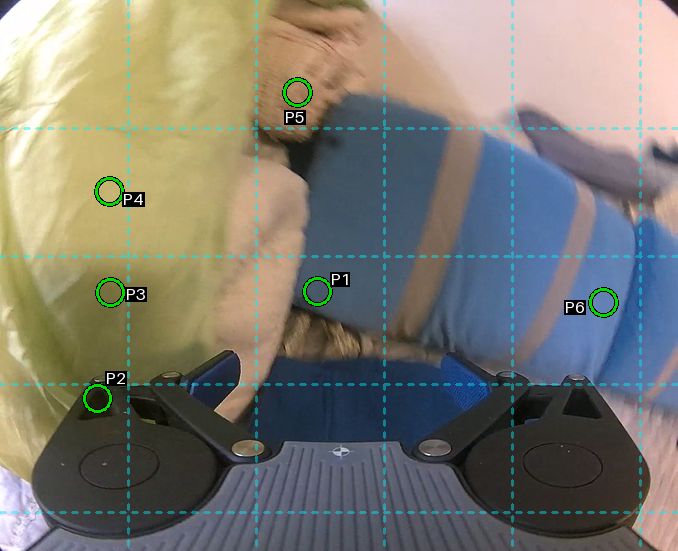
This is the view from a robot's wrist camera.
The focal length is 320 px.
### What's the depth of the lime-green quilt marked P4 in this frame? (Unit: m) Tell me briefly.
That's 0.109 m.

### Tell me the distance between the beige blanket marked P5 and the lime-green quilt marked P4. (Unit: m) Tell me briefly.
I get 0.292 m.

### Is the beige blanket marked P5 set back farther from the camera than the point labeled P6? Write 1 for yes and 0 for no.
0

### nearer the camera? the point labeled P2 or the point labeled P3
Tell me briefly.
The nearer one is the point labeled P2.

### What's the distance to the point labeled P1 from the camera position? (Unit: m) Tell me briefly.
0.425 m or so.

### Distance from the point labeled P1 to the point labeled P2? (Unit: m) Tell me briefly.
That's roughly 0.354 m.

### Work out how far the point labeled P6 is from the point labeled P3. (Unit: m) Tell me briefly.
Straight line: 0.620 m.

